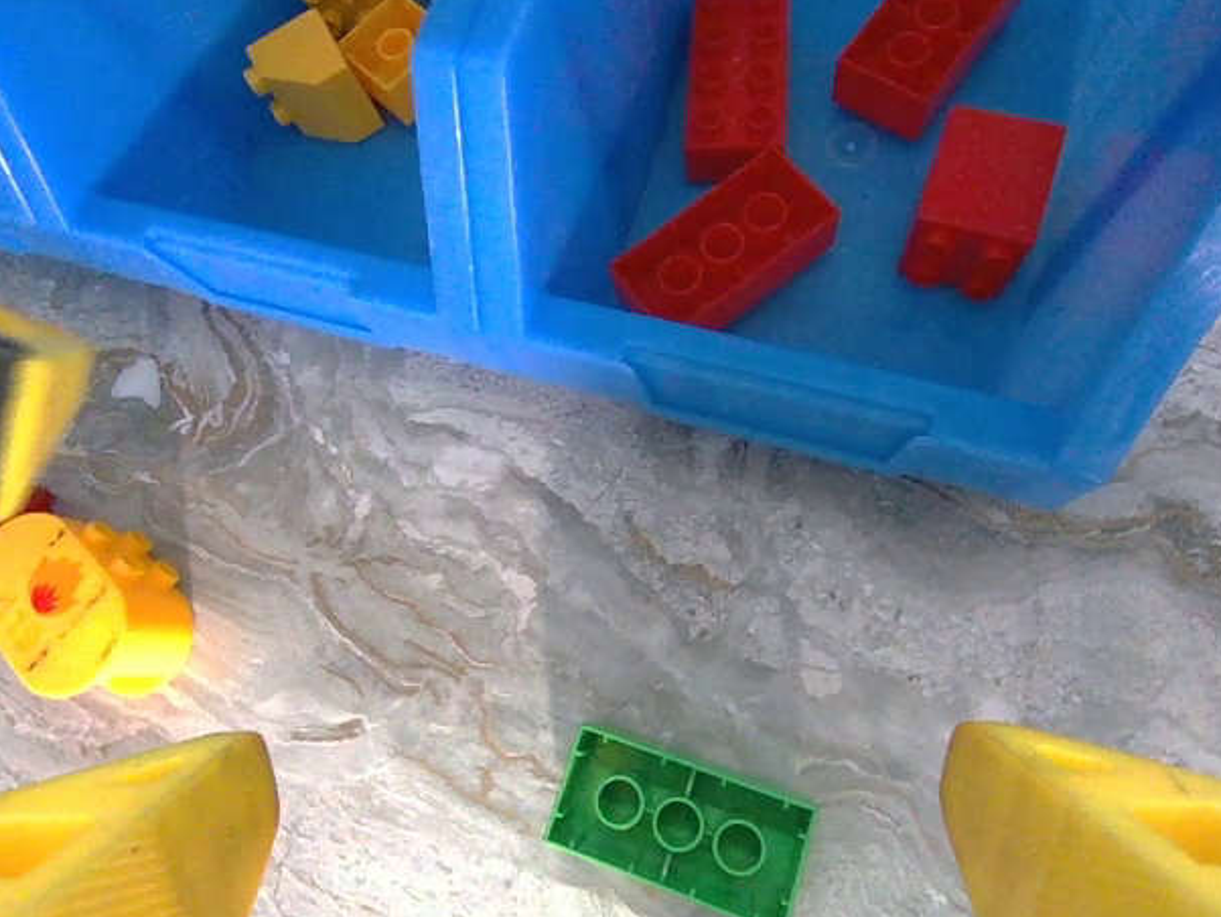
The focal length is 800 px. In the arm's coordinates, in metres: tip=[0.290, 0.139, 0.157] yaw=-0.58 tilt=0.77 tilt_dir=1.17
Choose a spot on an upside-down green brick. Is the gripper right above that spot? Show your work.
Upside-down green brick: at (684, 826)
Spot straight below the gripper: (693, 743)
Offset right in the picture ≈ -0.002 m
Offset up in the picture ≈ -0.021 m
Picture right, in the arm's axes = (cos(yaw), sin(yaw)) = (cos(-0.58), sin(-0.58)) = (0.836, -0.548)
Picture up, in the arm's axes = (-sin(yaw), cos(yaw)) = (0.548, 0.836)
Move = offset right × picture right + offset up × picture up = -0.002 × (0.836, -0.548) + (-0.021) × (0.548, 0.836) = (-0.013, -0.016) m
Target = tip + move = (0.290, 0.139) + (-0.013, -0.016) = (0.277, 0.123) m
Distance to move = √((-0.013)² + (-0.016)²) = 0.021 m
Lined up (within 0.02 m)? 0.021 ≥ 0.02, so no
